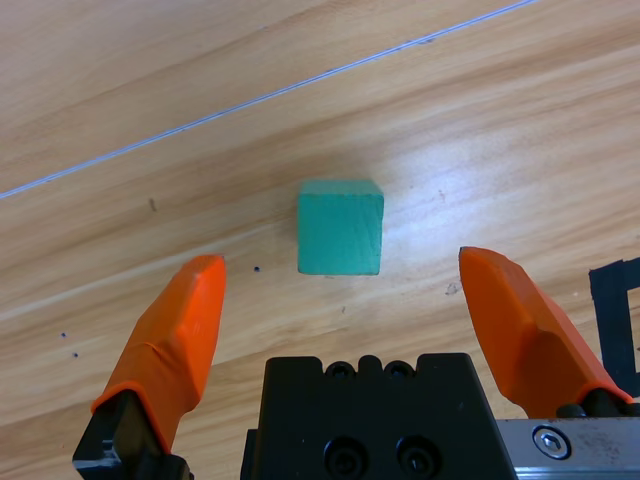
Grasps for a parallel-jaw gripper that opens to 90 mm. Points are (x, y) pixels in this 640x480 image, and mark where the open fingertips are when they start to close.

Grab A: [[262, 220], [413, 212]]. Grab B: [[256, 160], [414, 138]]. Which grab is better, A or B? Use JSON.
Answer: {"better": "A", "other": "slips"}

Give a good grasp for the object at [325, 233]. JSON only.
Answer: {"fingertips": [[280, 218], [395, 220]]}

